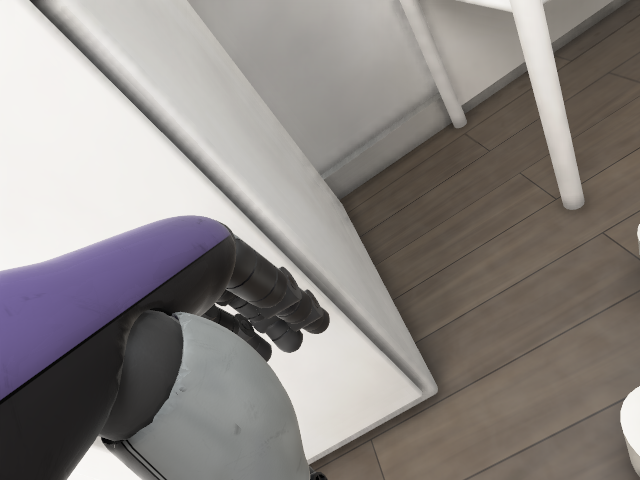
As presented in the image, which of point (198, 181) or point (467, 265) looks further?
point (467, 265)

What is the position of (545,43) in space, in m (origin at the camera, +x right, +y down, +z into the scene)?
(0.314, -0.273, 0.556)

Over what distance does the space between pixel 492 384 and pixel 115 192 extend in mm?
617

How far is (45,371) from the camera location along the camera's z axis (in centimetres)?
8.7

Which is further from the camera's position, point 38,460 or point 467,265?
point 467,265

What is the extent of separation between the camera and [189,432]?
11.6cm

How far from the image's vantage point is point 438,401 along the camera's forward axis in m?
0.682

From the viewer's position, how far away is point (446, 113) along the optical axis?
44.36 inches

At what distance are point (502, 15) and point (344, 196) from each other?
1.980ft

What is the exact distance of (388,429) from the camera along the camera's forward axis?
2.294 feet

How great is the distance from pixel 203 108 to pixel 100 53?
12.0 centimetres

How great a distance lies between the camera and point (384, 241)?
0.996 metres

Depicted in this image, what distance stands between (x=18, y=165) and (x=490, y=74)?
1.075 meters

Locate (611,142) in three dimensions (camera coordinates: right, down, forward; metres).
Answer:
(0.593, -0.198, 0.814)

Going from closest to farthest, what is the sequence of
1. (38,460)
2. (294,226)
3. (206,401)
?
(38,460) → (206,401) → (294,226)

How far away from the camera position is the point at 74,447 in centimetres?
9.1

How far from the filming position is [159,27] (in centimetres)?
44.5

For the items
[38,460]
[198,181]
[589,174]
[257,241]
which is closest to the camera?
[38,460]

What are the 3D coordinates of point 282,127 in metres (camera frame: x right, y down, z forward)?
(-0.092, -0.275, 0.977)

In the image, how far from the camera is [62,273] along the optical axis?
4.31 inches

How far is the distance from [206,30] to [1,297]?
839 millimetres

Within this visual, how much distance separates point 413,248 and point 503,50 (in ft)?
1.869

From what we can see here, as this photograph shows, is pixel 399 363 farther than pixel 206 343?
Yes
